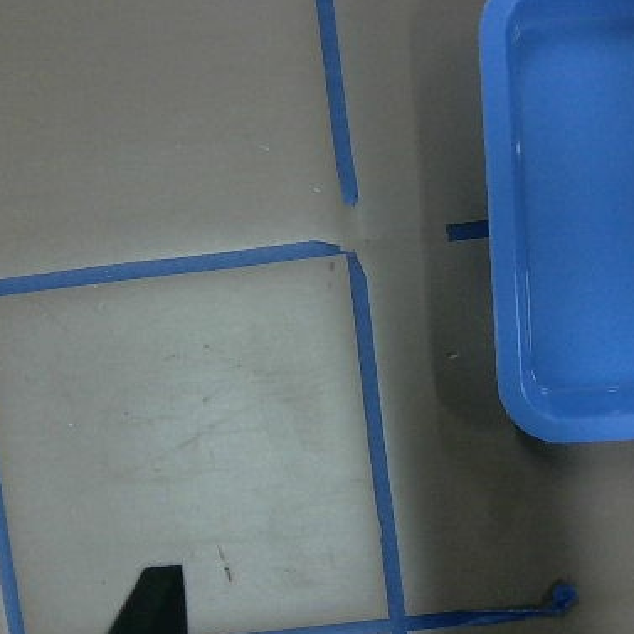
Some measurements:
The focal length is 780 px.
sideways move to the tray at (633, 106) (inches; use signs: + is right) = +5.6
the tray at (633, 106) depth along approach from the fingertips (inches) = 12.2
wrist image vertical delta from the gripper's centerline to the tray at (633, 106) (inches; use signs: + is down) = -5.3
